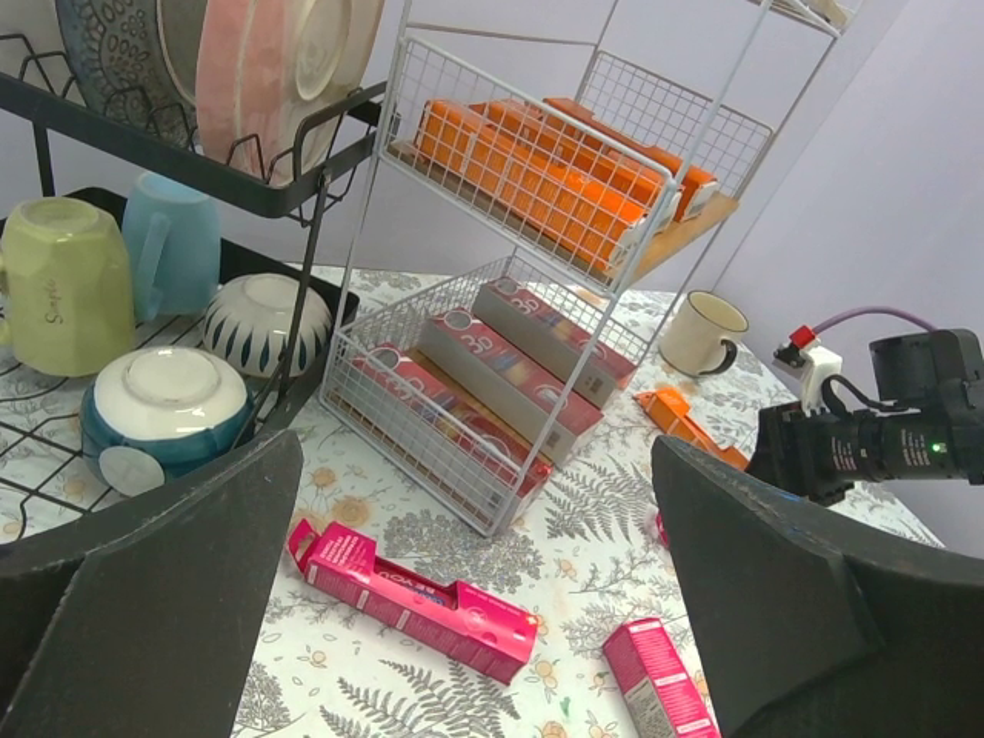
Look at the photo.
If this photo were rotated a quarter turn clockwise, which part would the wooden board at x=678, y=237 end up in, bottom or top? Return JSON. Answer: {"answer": "bottom"}
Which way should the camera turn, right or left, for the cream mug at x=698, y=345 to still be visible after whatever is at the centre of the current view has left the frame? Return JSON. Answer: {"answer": "right"}
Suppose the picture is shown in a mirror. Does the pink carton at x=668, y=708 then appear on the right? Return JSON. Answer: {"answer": "no"}
